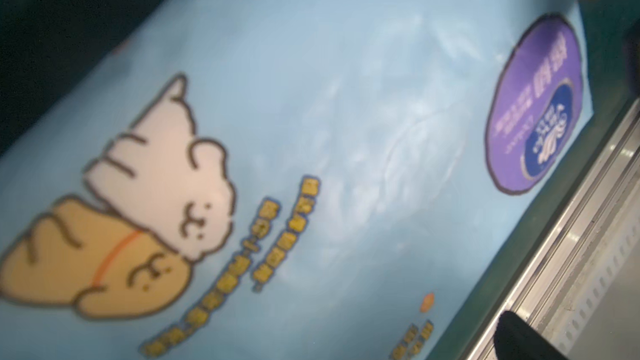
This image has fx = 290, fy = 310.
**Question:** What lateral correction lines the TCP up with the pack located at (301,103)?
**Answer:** Left: 0.9 centimetres

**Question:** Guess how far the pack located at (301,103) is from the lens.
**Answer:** 4.9 centimetres

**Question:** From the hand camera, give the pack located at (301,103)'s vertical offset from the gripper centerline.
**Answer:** Up: 7.3 centimetres

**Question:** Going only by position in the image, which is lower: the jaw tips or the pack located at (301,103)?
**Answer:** The jaw tips

